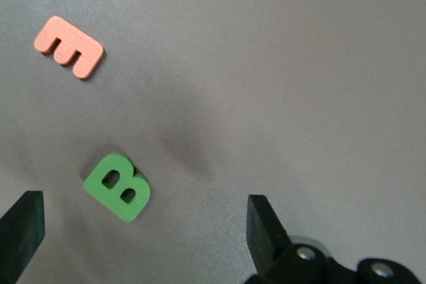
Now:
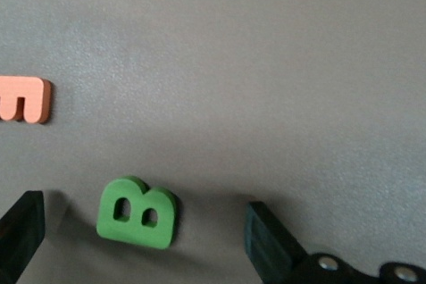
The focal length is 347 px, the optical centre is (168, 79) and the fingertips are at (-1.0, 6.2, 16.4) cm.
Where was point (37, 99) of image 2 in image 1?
[91, 61]
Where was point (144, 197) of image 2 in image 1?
[132, 178]
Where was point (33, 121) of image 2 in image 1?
[79, 76]
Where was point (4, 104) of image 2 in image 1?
[61, 49]
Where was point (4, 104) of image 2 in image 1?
[62, 48]
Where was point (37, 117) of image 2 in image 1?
[83, 74]
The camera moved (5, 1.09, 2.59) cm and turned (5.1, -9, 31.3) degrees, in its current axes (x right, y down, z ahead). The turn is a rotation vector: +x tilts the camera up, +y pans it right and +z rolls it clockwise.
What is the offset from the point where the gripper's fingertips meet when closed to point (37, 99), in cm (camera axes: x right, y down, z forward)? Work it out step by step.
Match in image 1: (91, 61)
Lens distortion: small
With the camera's turn undone = (91, 61) rotated by (-5.1, 9, -31.3) degrees = (154, 118)
Shift in x = 154 - 37 = 117 px
Pixels from centre = 154 - 168 = -14 px
Depth = (focal length * move right - pixels from centre * move ahead) / shift = (347 * 5 - (-14) * 2.59) / 117 = (1735 - (-36.26)) / 117 = 1771.26 / 117 = 15.1 cm
Right of the camera = (x - centre x) * depth / focal length = (37 - 168) * 15.1 / 347 = -5.7 cm
Down from the camera = (y - centre y) * depth / focal length = (99 - 79) * 15.1 / 347 = 0.9 cm
Offset = (right, down, depth) - fingertips = (-5.7, 0.9, 15.1) - (-1.0, 6.2, 16.4) = (-4.7, -5.3, -1.3) cm
Would the fingertips close on that exact spot? no
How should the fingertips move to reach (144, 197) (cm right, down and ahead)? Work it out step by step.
Match in image 1: (132, 178)
Lens distortion: small
With the camera's turn undone = (132, 178) rotated by (-5.1, 9, -31.3) degrees = (251, 202)
Shift in x = 251 - 144 = 107 px
Pixels from centre = 251 - 168 = 83 px
Depth = (focal length * move right - pixels from centre * move ahead) / shift = (347 * 5 - 83 * 2.59) / 107 = (1735 - 214.97) / 107 = 1520.03 / 107 = 14.2 cm
Right of the camera = (x - centre x) * depth / focal length = (144 - 168) * 14.2 / 347 = -1.0 cm
Down from the camera = (y - centre y) * depth / focal length = (197 - 79) * 14.2 / 347 = 4.8 cm
Offset = (right, down, depth) - fingertips = (-1.0, 4.8, 14.2) - (-1.0, 6.2, 16.4) = (0.0, -1.4, -2.2) cm
Would the fingertips close on that exact spot? maybe
